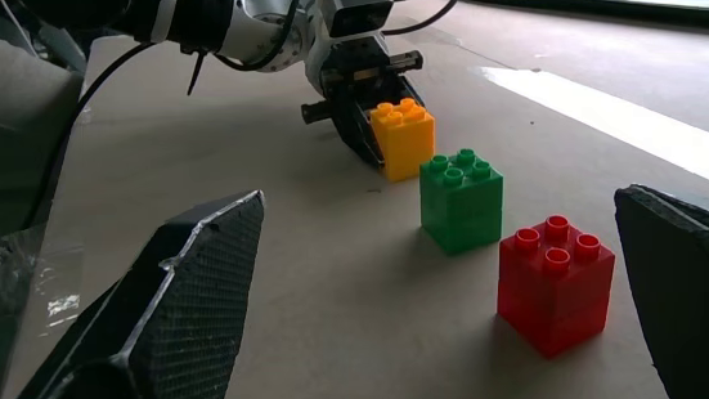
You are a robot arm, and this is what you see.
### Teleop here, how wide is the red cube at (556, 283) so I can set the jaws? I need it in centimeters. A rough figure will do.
I'd estimate 4 cm.

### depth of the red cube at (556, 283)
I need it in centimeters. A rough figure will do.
18 cm, roughly.

